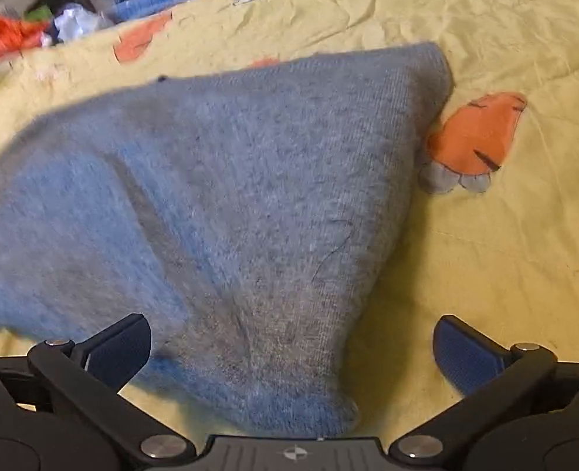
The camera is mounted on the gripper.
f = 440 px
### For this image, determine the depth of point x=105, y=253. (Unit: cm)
20.5 centimeters

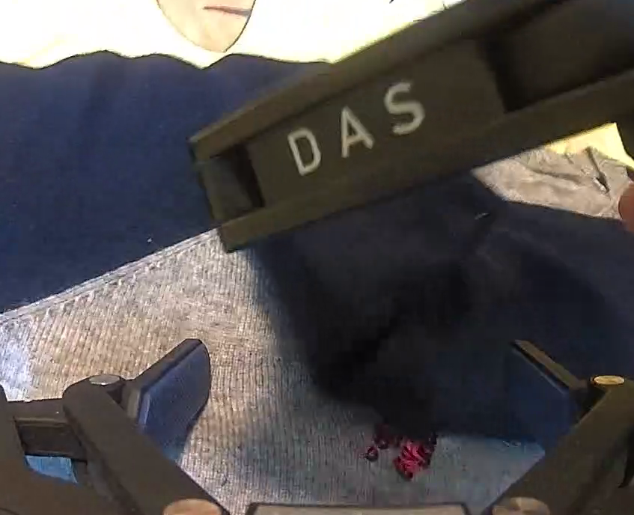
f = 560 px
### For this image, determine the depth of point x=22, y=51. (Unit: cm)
22.9 centimeters

